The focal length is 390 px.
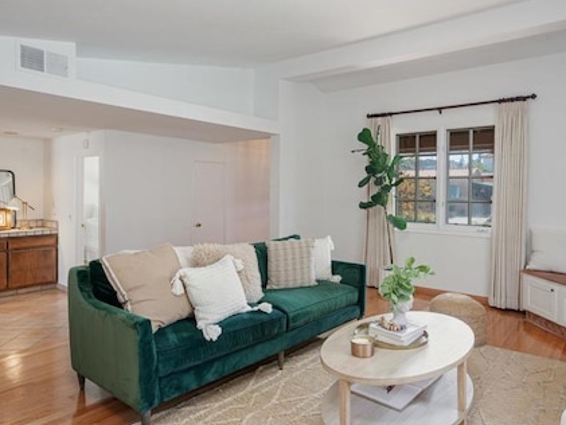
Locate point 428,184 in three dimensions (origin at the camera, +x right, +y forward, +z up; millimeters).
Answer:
(1997, 5151, 379)

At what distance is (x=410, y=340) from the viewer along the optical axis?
2262 mm

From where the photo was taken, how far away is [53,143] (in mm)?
6332

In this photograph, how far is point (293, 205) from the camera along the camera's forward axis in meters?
5.48

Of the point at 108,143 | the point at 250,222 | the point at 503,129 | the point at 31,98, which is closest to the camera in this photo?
the point at 31,98

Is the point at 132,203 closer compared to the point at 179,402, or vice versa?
the point at 179,402

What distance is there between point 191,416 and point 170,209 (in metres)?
3.74

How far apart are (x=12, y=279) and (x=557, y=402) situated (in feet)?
20.5

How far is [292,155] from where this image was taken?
5.41 m

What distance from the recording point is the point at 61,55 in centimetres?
344

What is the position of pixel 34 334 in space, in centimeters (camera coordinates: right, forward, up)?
(-241, 413, -119)

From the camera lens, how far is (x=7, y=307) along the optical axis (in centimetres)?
512

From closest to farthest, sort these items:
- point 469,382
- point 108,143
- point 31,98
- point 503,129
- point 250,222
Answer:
point 469,382, point 31,98, point 503,129, point 108,143, point 250,222

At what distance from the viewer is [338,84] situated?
18.1ft

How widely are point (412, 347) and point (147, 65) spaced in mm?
4116

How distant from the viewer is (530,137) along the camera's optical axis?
4250 mm

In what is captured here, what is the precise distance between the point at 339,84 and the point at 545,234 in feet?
10.8

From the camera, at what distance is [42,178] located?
21.1ft

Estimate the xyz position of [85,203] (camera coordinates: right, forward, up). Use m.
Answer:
(-2.69, 5.66, 0.13)

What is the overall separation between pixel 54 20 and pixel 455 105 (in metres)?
4.25

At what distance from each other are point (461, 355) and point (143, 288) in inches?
78.1

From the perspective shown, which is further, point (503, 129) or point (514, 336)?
point (503, 129)

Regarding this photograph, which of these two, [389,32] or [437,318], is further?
[389,32]
